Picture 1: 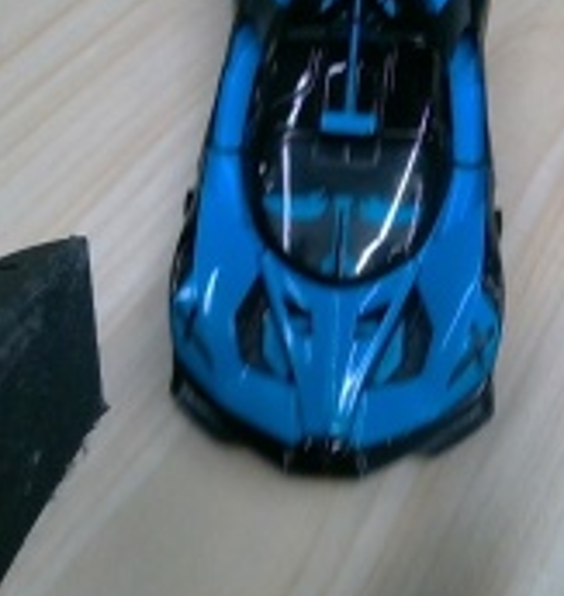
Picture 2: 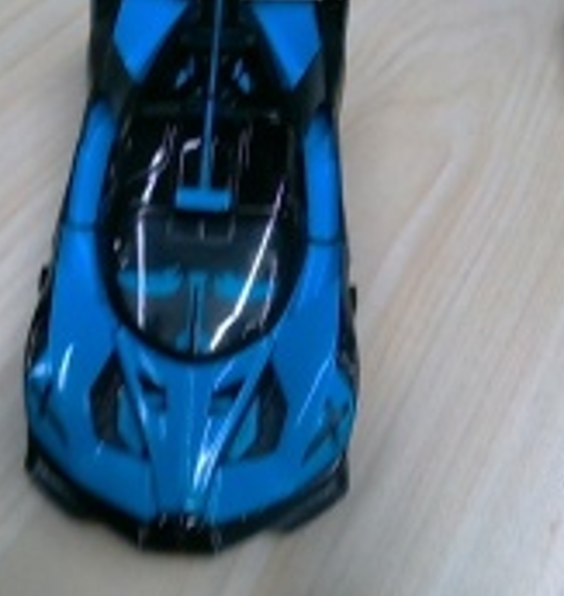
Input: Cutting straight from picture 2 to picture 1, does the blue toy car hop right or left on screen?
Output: Right
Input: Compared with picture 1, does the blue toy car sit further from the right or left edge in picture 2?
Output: Right
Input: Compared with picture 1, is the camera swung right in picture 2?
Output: Yes
